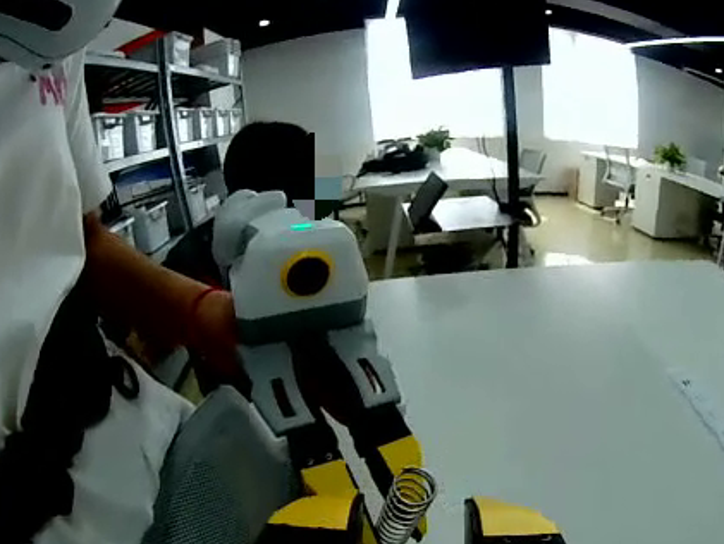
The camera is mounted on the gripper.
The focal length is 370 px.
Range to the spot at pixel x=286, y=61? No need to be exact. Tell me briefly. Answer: Its depth is about 3.8 m.
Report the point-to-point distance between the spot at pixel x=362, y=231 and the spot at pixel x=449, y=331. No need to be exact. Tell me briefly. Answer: approx 3.1 m
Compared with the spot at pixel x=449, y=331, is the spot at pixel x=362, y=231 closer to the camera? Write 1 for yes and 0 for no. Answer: 0
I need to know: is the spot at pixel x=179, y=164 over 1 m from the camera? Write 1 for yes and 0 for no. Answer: 1
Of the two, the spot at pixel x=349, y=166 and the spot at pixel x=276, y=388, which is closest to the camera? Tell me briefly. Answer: Going with the spot at pixel x=276, y=388.
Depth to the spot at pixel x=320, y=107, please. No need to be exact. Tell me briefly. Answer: Looks like 4.0 m.
